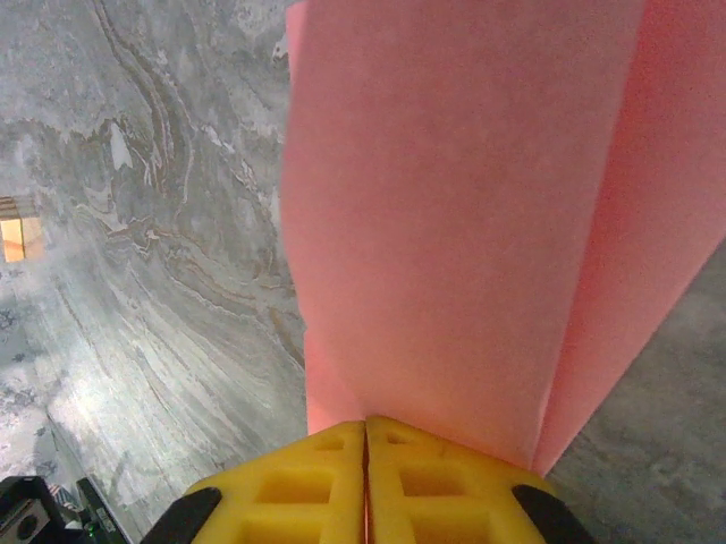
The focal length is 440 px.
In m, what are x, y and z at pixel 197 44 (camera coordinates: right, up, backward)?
(-0.042, 0.058, -0.111)

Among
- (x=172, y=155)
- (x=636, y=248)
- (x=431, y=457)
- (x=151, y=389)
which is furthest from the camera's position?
(x=151, y=389)

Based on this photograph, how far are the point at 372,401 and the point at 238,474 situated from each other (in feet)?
0.104

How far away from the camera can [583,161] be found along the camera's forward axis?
0.054m

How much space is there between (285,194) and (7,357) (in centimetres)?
68.5

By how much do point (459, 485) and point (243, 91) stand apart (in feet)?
0.304

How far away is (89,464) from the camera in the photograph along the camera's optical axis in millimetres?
436

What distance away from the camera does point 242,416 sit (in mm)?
144

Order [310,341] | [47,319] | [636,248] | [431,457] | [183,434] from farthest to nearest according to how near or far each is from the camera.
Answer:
[47,319], [183,434], [310,341], [431,457], [636,248]

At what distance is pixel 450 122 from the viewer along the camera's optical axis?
65 millimetres

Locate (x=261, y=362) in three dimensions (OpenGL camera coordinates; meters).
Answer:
(-0.029, -0.025, -0.125)

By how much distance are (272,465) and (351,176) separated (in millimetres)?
52

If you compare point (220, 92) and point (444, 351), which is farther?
point (220, 92)

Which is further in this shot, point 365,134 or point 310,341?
point 310,341

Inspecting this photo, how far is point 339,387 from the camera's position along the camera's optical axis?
0.099 meters

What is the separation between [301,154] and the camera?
3.61 inches

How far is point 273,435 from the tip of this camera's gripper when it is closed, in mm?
48

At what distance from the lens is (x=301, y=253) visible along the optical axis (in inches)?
3.92

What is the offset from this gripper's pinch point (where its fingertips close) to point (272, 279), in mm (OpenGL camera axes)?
(-24, 34, -17)

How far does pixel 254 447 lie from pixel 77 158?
169 mm

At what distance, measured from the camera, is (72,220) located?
25.1 centimetres

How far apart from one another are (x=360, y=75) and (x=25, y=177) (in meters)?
0.357

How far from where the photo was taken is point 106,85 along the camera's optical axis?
0.164 meters

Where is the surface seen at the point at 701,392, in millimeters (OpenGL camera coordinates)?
(39, -14, -50)

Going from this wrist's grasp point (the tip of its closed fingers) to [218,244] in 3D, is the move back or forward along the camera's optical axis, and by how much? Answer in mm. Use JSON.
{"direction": "forward", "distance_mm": 34}

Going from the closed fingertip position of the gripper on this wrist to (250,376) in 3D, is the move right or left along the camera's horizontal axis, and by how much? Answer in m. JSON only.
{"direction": "left", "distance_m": 0.035}

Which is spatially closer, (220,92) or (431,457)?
(431,457)
